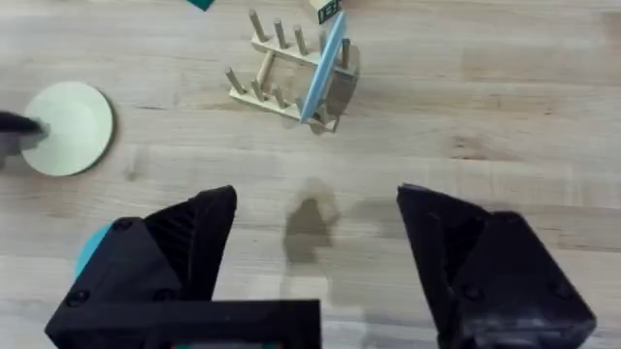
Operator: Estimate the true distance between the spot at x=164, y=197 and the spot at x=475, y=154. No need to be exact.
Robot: 353 mm.
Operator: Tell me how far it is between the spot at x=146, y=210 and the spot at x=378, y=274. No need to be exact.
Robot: 271 mm.
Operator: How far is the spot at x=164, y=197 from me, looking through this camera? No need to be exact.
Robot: 406 mm.
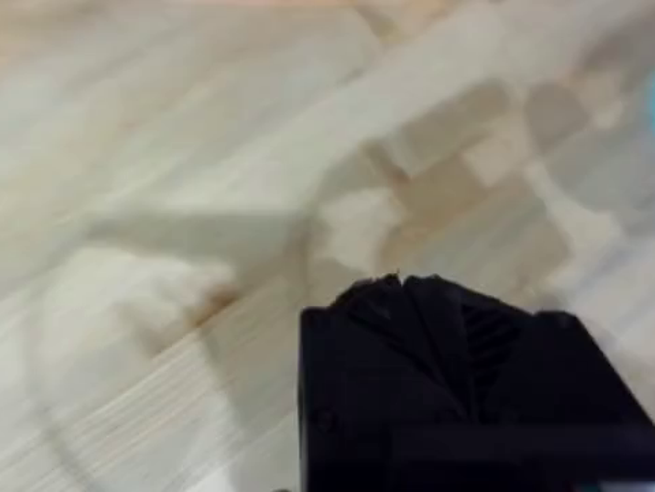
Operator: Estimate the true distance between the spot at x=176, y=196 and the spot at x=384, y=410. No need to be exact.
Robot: 270 mm.
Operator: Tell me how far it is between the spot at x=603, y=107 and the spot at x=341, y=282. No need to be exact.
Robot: 277 mm.
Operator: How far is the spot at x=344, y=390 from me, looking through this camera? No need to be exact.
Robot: 134 mm.
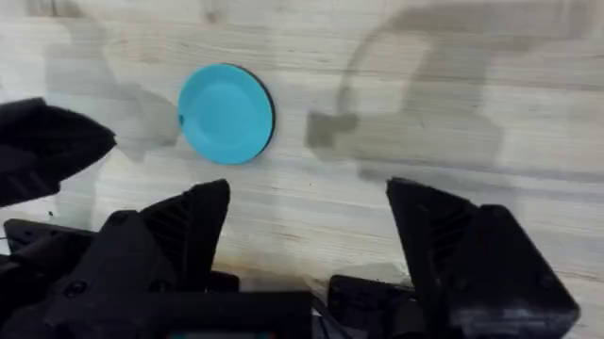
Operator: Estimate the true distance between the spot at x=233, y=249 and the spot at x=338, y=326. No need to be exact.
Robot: 163 mm.
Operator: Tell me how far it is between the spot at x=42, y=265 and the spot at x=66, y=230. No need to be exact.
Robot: 68 mm.
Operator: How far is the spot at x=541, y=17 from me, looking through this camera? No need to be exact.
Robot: 308 mm.
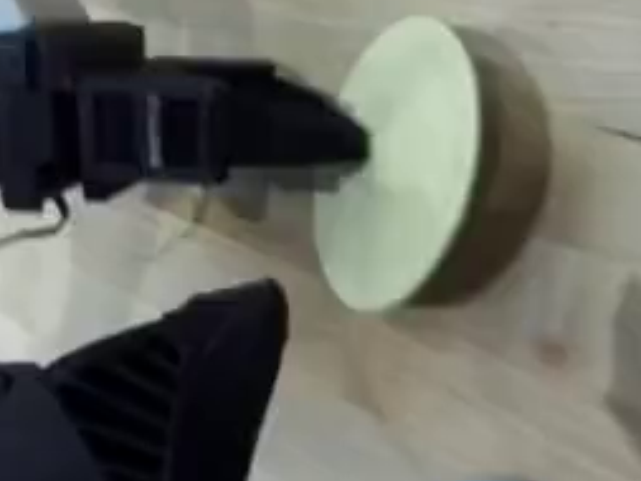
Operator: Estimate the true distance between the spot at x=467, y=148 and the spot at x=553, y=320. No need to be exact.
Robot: 71 mm.
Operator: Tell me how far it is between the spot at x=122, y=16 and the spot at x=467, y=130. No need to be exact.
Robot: 251 mm.
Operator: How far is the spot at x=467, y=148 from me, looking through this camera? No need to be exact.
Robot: 335 mm.
